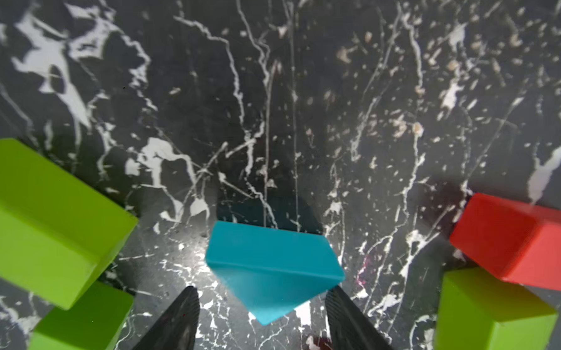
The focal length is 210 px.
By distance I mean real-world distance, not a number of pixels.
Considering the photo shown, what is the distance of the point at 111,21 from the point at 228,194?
0.079m

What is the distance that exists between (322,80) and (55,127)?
0.117 meters

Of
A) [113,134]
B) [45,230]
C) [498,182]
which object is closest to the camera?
[45,230]

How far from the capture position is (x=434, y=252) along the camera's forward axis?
0.126 metres

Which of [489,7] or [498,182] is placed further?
[498,182]

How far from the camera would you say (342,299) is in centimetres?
8.4

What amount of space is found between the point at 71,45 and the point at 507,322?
218mm

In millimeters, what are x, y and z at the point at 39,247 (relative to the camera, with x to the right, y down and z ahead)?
(-85, 24, 68)

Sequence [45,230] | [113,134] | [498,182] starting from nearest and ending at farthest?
[45,230] < [113,134] < [498,182]

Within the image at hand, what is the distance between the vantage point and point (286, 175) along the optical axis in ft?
0.337

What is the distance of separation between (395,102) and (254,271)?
0.091 m

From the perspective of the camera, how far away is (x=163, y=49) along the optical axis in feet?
0.267

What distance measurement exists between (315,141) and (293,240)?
1.75 inches

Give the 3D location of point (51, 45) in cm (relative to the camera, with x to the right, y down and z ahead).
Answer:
(-9.0, -4.7, 7.6)

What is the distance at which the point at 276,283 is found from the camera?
8.9 centimetres

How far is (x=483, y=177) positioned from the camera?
11.4cm

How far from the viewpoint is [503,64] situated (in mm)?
98

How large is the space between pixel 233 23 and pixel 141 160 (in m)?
0.068

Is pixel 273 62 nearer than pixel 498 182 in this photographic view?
Yes

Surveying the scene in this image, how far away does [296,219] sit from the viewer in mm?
110

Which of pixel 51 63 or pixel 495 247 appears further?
pixel 495 247

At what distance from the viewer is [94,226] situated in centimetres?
8.0

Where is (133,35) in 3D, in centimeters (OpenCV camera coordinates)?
(-5.8, -5.1, 7.9)
